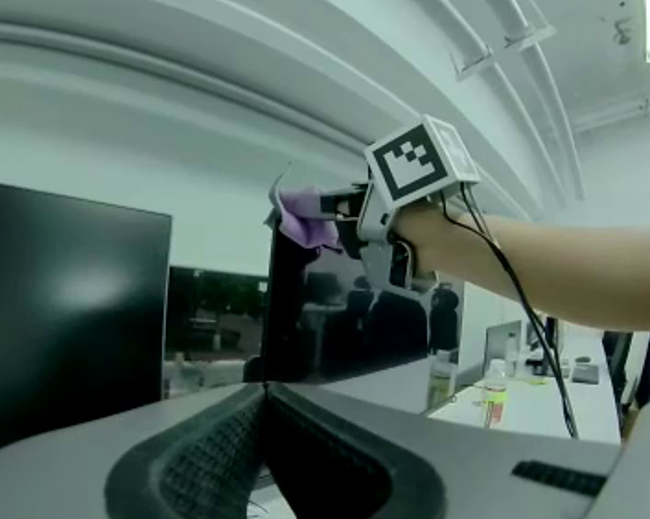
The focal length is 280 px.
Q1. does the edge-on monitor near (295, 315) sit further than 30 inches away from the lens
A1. nope

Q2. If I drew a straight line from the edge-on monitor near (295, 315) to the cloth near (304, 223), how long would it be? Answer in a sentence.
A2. I'd say 5.0 inches.

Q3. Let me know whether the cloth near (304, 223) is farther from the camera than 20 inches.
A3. nope

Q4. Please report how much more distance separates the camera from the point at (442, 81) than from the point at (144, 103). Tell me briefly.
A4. Roughly 21.3 inches.

